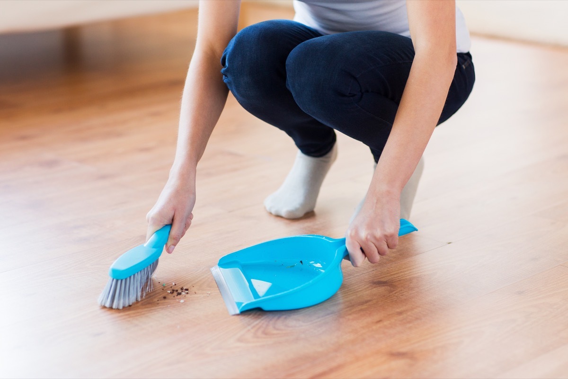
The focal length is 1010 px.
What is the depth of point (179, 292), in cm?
156.8
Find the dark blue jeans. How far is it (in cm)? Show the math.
Location: (328, 81)
Edge pixels: (221, 71), (468, 94)
Apparent size = √((468 − 221)² + (94 − 71)²) = 248 px
Real size ≈ 41.4 cm
Depth = focal length × real size / apparent size = 1010 × 41.4 / 248 = 168.6 cm
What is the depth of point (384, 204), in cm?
149.1
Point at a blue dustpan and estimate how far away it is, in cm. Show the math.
Location: (284, 272)
Edge pixels: (219, 289), (415, 230)
Apparent size = √((415 − 219)² + (289 − 230)²) = 205 px
Real size ≈ 31.9 cm
Depth = focal length × real size / apparent size = 1010 × 31.9 / 205 = 157.2 cm
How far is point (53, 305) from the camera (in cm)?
152.4
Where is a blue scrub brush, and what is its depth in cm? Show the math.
Location: (134, 272)
Edge pixels: (107, 307), (170, 225)
Apparent size = √((170 − 107)² + (307 − 225)²) = 103 px
Real size ≈ 15.4 cm
Depth = focal length × real size / apparent size = 1010 × 15.4 / 103 = 151.0 cm
